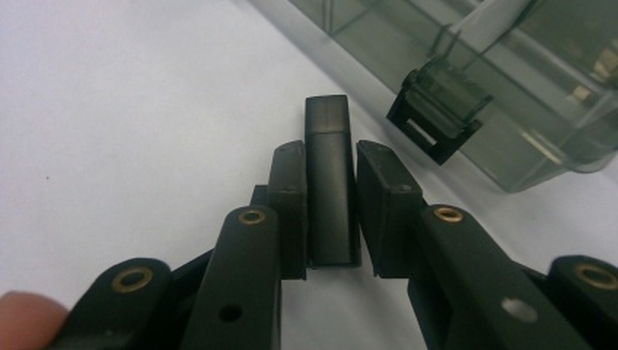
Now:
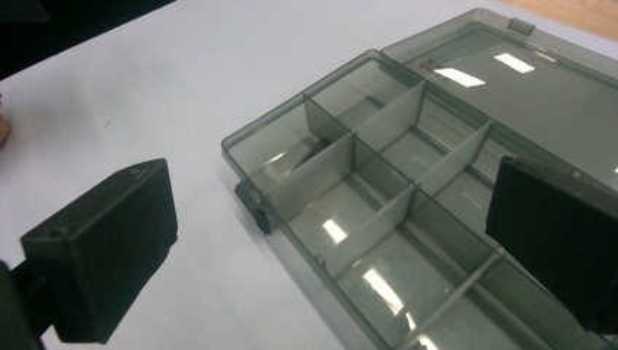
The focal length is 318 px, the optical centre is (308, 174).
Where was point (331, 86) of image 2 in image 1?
out of view
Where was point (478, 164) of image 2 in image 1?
out of view
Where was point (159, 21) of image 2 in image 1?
out of view
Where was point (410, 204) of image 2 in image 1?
out of view
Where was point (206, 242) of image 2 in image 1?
[160, 0]
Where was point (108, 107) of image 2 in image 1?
out of view
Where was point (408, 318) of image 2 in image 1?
hidden
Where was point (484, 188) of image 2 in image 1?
out of view
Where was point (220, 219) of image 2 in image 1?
out of view
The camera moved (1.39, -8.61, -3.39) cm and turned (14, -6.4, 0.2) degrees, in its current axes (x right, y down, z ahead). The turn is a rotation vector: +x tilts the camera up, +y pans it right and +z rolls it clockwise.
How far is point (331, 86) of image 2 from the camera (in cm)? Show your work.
Same point in image 1: out of view, so can't triangulate
Depth ≈ 21.7 cm
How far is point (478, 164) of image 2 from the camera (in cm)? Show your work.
Same point in image 1: out of view, so can't triangulate
Depth ≈ 20.7 cm
